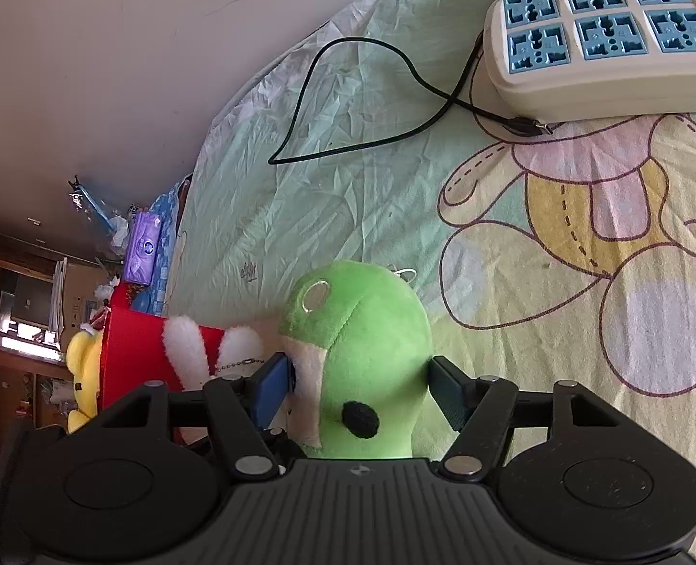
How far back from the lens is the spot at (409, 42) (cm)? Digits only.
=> 24.7
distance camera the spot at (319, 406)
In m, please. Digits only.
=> 0.120
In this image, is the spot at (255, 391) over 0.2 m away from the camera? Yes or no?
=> no
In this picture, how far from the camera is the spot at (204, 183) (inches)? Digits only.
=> 20.3
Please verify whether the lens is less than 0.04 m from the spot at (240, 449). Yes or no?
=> no
